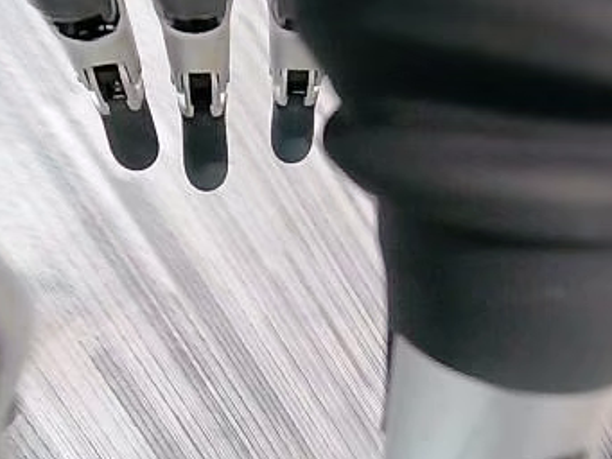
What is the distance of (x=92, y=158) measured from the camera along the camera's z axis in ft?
1.918

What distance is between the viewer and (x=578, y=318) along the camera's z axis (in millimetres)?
57

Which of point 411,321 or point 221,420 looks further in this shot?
point 221,420

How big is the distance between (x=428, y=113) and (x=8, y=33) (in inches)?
24.93

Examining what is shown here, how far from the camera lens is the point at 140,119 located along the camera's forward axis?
146 mm

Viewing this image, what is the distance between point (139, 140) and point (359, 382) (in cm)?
63.3

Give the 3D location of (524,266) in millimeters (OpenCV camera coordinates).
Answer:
(21, 4, 56)

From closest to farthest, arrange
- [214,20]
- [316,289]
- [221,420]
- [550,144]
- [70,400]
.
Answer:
[550,144]
[214,20]
[70,400]
[221,420]
[316,289]

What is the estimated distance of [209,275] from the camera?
639 millimetres

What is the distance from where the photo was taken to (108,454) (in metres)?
0.533

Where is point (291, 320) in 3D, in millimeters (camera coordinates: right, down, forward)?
(-19, 116, 689)

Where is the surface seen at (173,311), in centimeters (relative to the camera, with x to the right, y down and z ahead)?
(-15.2, 9.4, 60.5)

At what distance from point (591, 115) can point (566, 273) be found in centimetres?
1.5

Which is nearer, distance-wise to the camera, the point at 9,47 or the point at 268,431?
the point at 9,47

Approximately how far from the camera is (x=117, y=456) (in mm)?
538

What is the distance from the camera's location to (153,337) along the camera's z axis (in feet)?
1.920

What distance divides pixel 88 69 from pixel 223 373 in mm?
543

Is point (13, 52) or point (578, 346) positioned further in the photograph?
point (13, 52)

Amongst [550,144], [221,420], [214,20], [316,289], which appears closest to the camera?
[550,144]

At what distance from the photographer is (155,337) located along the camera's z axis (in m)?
0.586

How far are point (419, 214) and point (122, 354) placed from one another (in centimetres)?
56.4

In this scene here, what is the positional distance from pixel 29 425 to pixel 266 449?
0.898ft

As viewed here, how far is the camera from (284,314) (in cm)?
68.6
